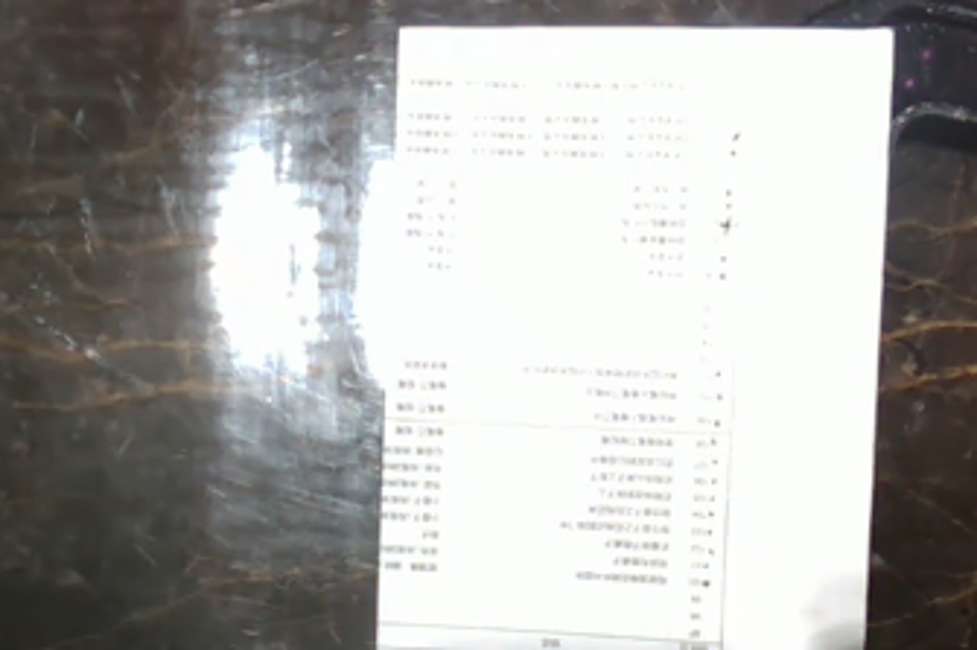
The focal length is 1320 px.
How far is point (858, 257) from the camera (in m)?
0.404
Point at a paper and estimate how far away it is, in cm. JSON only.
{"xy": [631, 357], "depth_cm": 41.5}
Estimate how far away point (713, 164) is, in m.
0.413
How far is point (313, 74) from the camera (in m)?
0.421
